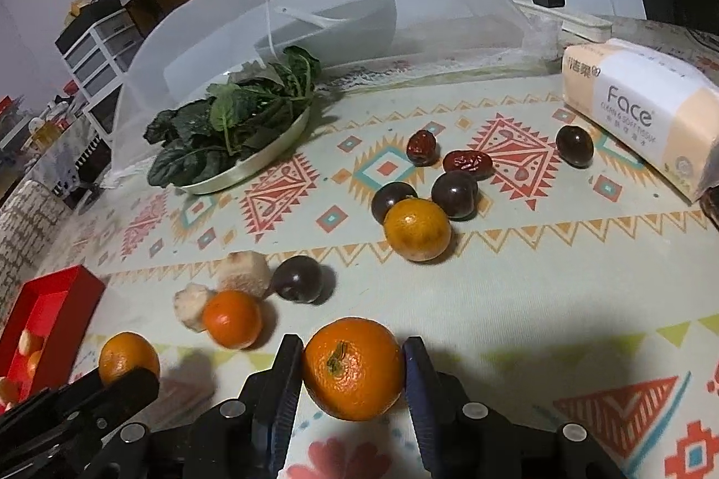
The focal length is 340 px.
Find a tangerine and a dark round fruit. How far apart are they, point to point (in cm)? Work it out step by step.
Tangerine: at (353, 360), depth: about 10.2 cm
Dark round fruit: at (297, 277), depth: about 17.5 cm
Difference across the image: about 3.5 cm
Depth difference = 17.5 - 10.2 = 7.3 cm
Distance = sqrt(difference across the image^2 + depth difference^2) = sqrt(3.5^2 + 7.3^2) = 8.1 cm
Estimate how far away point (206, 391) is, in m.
0.17
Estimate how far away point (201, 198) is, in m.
0.31
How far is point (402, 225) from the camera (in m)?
0.16
